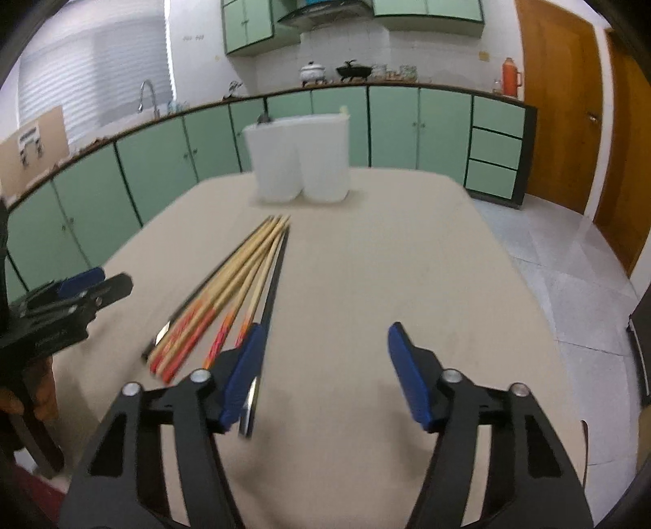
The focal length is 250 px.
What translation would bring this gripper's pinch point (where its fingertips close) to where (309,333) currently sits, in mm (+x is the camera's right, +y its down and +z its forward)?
(-14, 13, 51)

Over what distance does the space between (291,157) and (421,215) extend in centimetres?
19.7

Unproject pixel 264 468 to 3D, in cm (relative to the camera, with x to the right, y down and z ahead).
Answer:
(-3.5, 11.3, 10.3)

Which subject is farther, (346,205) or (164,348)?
(346,205)

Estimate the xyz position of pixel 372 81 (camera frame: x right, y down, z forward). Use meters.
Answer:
(0.314, -1.277, 1.361)

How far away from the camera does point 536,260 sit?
0.956m

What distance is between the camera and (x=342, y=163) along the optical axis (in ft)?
1.069

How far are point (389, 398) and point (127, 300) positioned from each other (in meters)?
0.286

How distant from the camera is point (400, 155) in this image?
5.294 feet

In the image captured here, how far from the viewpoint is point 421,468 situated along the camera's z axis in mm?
96

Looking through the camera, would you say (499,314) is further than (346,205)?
No

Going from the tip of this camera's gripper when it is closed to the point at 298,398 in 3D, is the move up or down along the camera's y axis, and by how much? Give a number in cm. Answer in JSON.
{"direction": "down", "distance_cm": 4.5}

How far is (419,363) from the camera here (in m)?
0.081

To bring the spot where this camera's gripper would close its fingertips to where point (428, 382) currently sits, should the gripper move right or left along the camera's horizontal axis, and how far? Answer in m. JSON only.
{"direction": "right", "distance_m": 0.033}

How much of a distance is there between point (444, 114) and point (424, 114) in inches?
5.29

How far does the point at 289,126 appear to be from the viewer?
11.54 inches

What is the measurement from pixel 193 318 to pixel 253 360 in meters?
0.126

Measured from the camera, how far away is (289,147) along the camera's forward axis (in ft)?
1.045

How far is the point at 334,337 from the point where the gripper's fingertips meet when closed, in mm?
50

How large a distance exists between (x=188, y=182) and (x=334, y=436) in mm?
1705

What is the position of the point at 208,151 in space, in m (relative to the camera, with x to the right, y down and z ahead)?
(-0.826, -0.797, 1.465)

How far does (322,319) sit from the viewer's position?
0.623 ft

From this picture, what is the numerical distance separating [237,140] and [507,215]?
203.7 centimetres

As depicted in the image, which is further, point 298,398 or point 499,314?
point 499,314

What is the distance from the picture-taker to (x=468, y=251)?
24.2cm

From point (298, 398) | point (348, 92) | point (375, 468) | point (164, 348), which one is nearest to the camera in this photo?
point (375, 468)

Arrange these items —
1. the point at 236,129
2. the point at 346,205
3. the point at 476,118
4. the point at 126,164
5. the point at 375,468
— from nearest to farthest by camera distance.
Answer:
the point at 375,468, the point at 346,205, the point at 126,164, the point at 476,118, the point at 236,129
